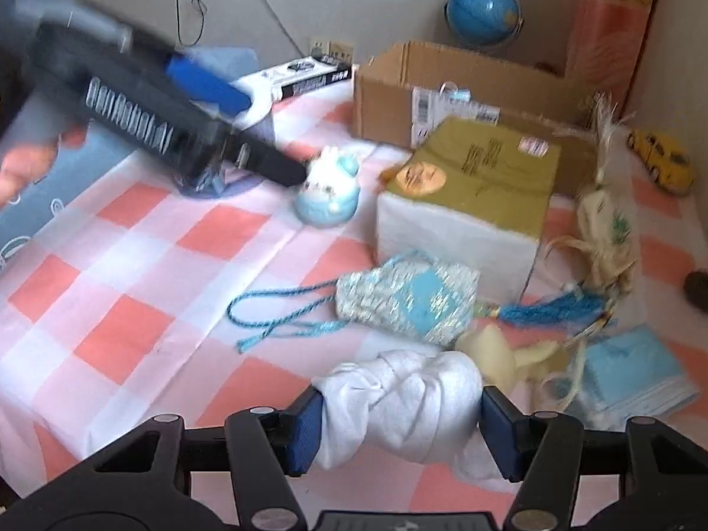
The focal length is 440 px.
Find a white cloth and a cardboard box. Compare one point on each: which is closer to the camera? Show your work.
White cloth: at (413, 404), depth: about 12.3 cm
Cardboard box: at (399, 86), depth: about 35.1 cm
Compare the depths: 12.3 < 35.1
Closer to the camera: white cloth
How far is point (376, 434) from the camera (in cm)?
12.4
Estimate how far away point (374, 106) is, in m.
0.374
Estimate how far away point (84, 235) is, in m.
0.295
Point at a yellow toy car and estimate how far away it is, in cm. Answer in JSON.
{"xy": [665, 161], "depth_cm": 39.9}
